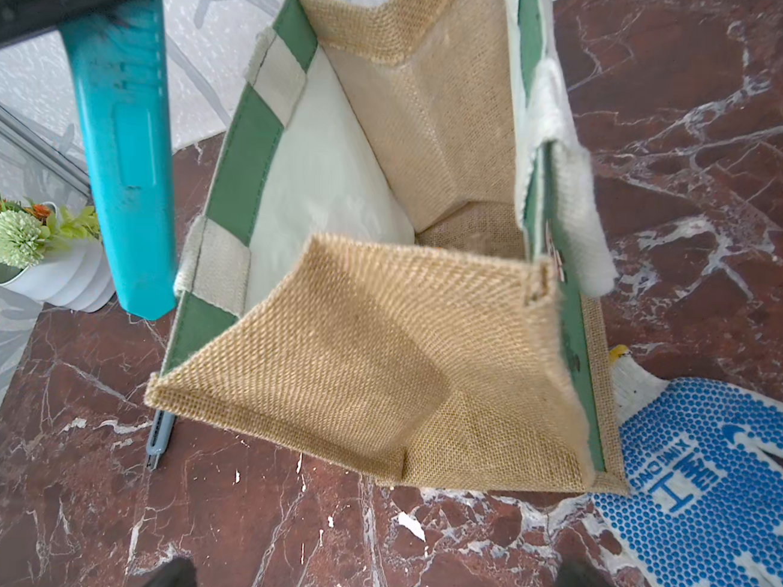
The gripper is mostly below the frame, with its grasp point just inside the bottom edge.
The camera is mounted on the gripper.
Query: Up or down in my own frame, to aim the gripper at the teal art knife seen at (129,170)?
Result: Up
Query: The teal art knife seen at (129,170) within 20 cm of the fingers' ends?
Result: Yes
